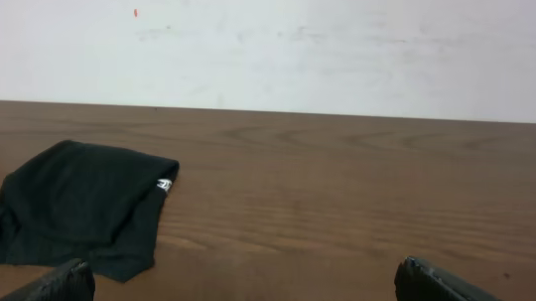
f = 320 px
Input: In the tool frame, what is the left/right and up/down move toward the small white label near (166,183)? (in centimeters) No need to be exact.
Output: left: 10; down: 12
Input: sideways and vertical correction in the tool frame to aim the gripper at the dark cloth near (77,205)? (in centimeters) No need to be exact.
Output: left: 17; down: 11
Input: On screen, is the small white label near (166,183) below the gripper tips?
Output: no
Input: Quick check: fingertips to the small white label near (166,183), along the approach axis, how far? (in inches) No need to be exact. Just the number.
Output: 11
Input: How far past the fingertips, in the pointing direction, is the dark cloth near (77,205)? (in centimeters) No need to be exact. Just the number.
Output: 20
